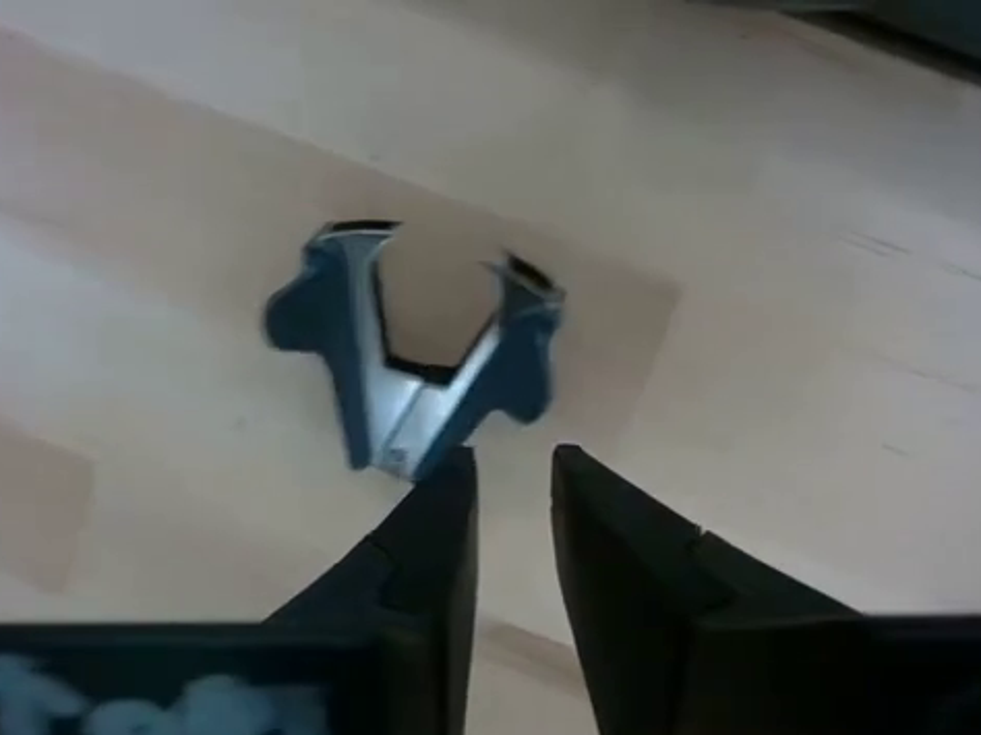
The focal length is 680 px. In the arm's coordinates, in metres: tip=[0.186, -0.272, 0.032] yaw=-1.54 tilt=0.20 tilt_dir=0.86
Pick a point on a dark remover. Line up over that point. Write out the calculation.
Dark remover: at (414, 373)
Where the gripper would land: (537, 424)
Gap right in the image ≈ -0.025 m
Gap up in the image ≈ 0.011 m
Image right, in the arm's axes = (cos(yaw), sin(yaw)) = (cos(-1.54), sin(-1.54)) = (0.031, -1.000)
Image up, in the arm's axes = (-sin(yaw), cos(yaw)) = (1.000, 0.031)
Move = gap right · image right + gap up · image up = -0.025 · (0.031, -1.000) + 0.011 · (1.000, 0.031) = (0.010, 0.025) m
New position = tip + move = (0.186, -0.272) + (0.010, 0.025) = (0.196, -0.247) m
Length of the move = √(0.010² + 0.025²) = 0.027 m
Lined up already (within 0.02 m)? 0.027 ≥ 0.02, so no
